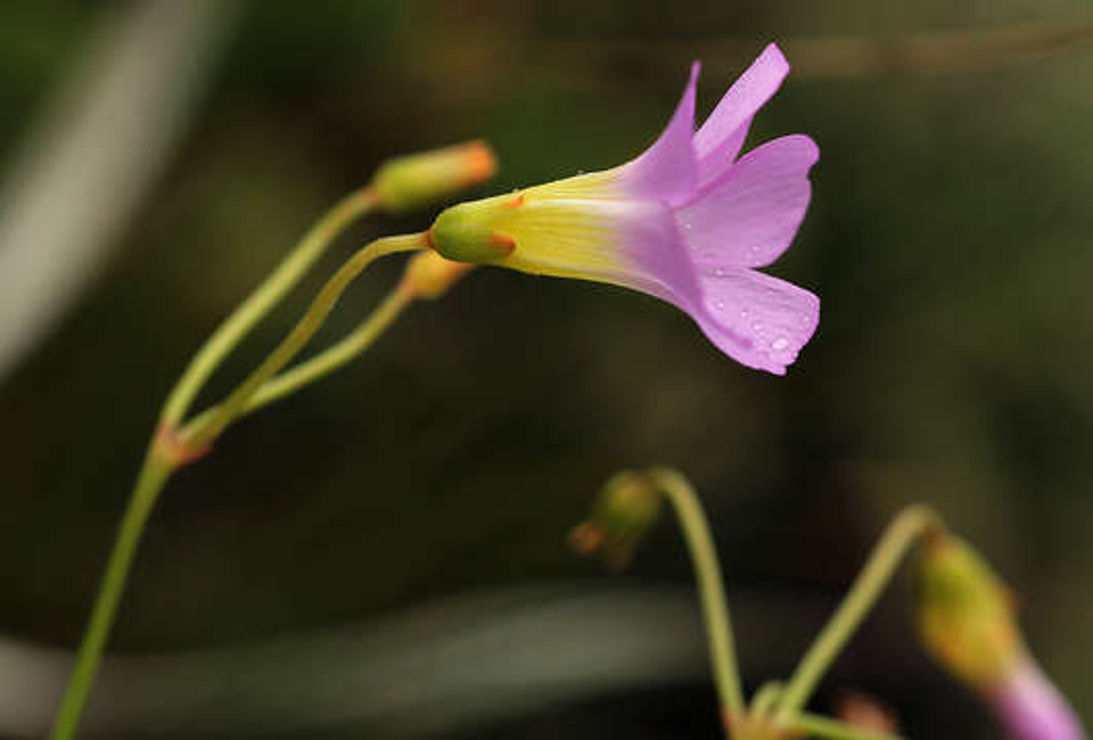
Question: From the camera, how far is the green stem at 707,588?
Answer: 10.5 cm

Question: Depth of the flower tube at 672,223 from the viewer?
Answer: 8.1 cm

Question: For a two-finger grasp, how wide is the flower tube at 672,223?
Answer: 1.2 cm

